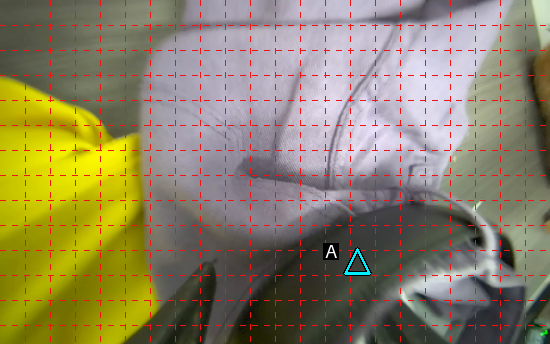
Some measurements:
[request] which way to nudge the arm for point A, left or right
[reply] right
